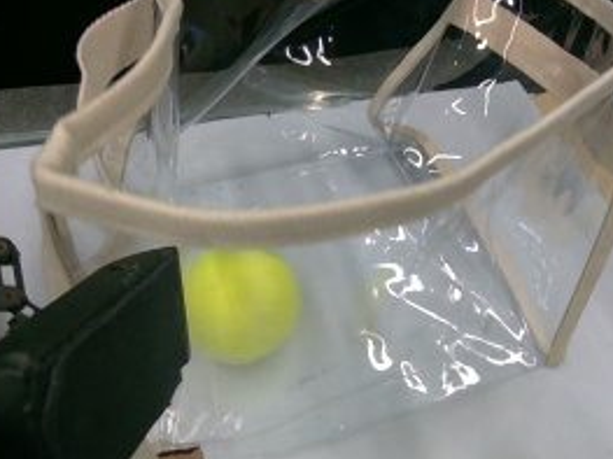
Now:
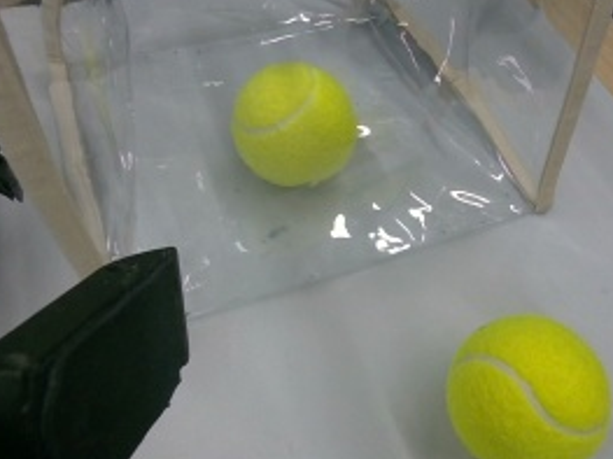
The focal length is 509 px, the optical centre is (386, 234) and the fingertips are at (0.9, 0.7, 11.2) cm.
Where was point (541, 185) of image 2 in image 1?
[556, 338]
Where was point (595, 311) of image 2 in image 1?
out of view
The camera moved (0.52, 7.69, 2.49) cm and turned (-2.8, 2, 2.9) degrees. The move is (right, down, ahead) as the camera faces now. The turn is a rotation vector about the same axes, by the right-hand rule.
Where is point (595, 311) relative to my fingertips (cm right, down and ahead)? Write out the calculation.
In image 1: out of view, so can't triangulate
Depth by eye: about 27.9 cm
Right of the camera = (x - centre x) * depth / focal length = (595 - 386) * 27.9 / 509 = 11.5 cm
Down from the camera = (y - centre y) * depth / focal length = (311 - 234) * 27.9 / 509 = 4.2 cm
From the fingertips = (right, down, depth) - fingertips = (11.5, 4.2, 27.9) - (0.9, 0.7, 11.2) = (10.6, 3.5, 16.7) cm
If I closed now, would that point be between the fingertips? no
